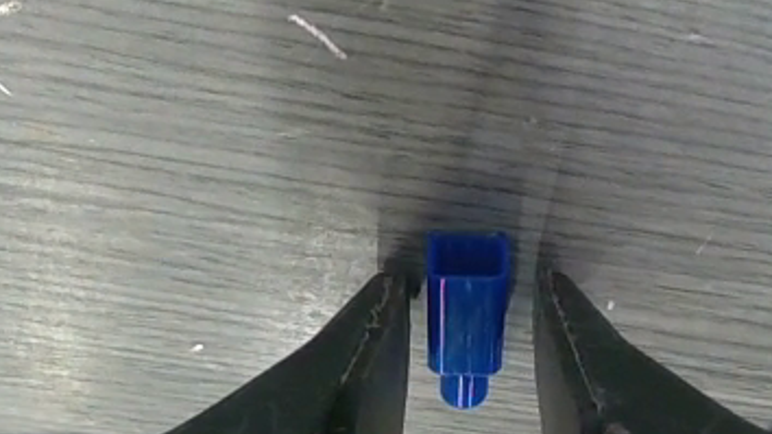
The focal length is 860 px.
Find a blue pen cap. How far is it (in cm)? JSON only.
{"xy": [472, 262], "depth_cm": 14.2}
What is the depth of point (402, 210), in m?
0.14
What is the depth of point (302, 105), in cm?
12.8
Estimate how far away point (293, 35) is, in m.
0.12
